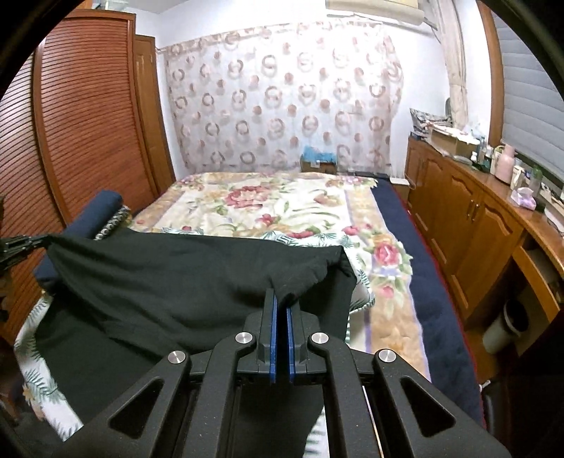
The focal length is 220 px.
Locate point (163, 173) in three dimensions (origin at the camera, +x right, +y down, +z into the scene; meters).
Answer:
(-0.865, -0.510, 1.419)

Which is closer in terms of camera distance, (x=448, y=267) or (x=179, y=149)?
(x=448, y=267)

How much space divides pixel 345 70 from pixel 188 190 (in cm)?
165.7

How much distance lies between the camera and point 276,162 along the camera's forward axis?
2.040 metres

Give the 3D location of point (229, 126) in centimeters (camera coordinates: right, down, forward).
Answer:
(-48.0, -111.5, 186.9)

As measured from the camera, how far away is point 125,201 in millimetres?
1016

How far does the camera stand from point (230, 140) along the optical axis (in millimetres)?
1955

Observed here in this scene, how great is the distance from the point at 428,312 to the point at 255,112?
2006 millimetres

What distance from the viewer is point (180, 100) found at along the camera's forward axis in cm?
171.9

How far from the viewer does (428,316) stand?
18.78 inches

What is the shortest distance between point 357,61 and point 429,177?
118.7 centimetres

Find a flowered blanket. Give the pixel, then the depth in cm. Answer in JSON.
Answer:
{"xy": [268, 215], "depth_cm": 96.2}

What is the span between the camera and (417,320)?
47.4 centimetres

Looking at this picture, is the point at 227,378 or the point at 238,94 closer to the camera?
the point at 227,378

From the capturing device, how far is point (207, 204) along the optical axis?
3.526 feet

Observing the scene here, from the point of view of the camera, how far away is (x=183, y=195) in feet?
3.909

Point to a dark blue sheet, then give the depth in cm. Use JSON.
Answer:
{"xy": [416, 243], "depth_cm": 74.8}

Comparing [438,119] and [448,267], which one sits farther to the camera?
[438,119]

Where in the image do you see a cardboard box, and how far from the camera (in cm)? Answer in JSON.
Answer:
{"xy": [322, 166], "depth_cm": 175.8}

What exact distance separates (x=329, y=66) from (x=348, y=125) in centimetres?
58.9
